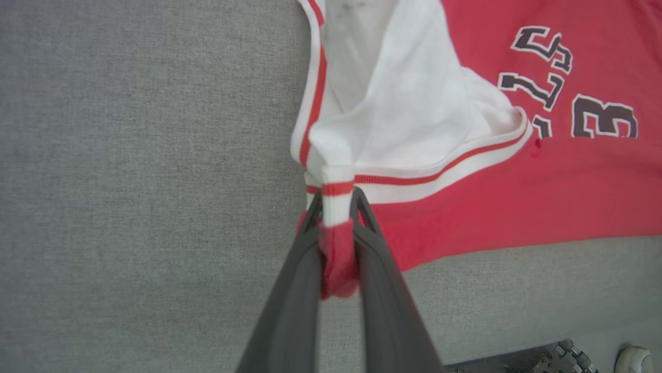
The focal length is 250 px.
how far away is point <198, 56> from the camera in this shot
0.14 m from the camera.

I need the actual distance from point <260, 284> to point <372, 270>, not the on-screen one.
Best guess: 0.10 m.

What's nearer the camera in this picture, point <586, 161> or point <260, 284>?
Point <260, 284> is nearer.

Point <578, 308> and point <200, 42>: which is further from the camera?
Point <578, 308> is more distant.

Next: depth of point <231, 92> minus depth of point <372, 270>.
Estimated 0.07 m.

